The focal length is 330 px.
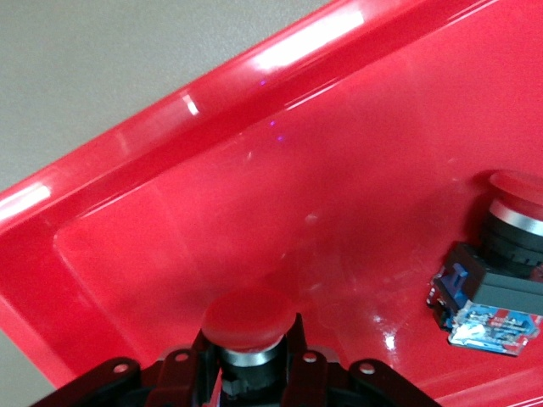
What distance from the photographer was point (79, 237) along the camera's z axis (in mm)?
166

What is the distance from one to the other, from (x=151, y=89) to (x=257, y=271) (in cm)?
10.0

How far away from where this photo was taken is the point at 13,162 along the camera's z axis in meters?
0.155

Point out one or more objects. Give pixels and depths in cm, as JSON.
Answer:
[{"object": "red-capped button", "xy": [249, 320], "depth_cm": 13.3}, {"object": "red tray", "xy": [170, 229], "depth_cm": 16.3}]

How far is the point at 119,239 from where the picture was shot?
0.165 m

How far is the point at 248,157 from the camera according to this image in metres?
0.150

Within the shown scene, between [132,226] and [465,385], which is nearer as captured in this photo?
[132,226]

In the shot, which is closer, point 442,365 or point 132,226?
point 132,226

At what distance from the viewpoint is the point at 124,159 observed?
0.128m

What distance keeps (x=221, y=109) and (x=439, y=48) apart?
92 millimetres

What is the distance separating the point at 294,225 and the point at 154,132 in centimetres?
7.6

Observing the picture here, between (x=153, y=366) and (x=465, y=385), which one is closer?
(x=153, y=366)

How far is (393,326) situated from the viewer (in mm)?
179

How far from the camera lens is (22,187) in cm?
13.1

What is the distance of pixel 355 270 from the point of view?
168mm

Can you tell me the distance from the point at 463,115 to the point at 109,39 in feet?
0.506

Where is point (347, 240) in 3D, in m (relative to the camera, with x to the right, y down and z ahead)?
(0.036, 0.016, 0.163)

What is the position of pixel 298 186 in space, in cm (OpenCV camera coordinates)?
(1.1, -0.9, 15.5)
